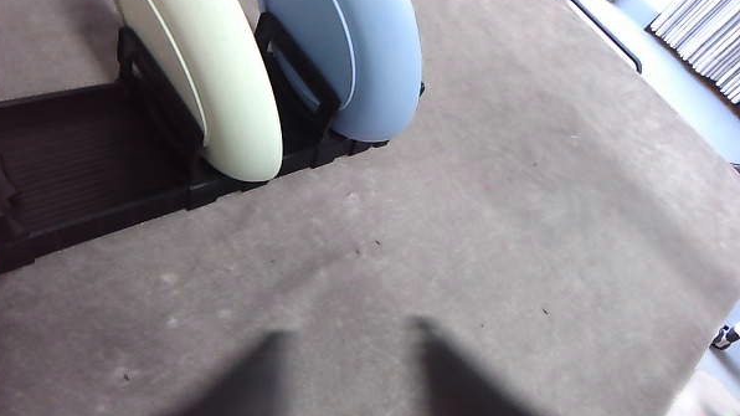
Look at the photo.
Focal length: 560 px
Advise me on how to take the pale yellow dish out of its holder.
Grip it by its exposed rim and lift it straight up so it clears the slot without dragging the holder along.
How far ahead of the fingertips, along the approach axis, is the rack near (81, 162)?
27.1 cm.
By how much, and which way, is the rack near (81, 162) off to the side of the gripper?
Left: 18.8 cm.
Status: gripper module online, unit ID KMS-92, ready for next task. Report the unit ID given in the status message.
KMS-92
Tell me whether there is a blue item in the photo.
Yes, there is a blue item in the photo.
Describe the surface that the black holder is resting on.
It rests on a greyish-brown, fabric-like surface with small dark specks on it.
